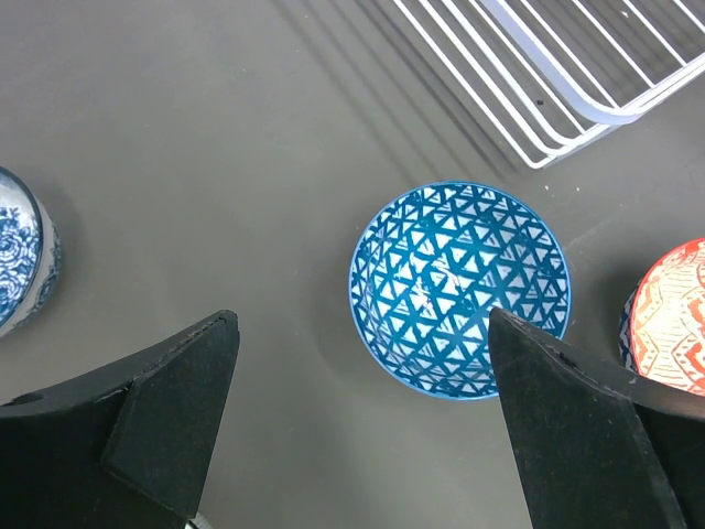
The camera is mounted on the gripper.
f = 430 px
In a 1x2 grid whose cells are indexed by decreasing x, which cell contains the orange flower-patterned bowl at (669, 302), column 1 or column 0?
column 0
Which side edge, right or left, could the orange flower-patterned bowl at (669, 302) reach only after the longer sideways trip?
left
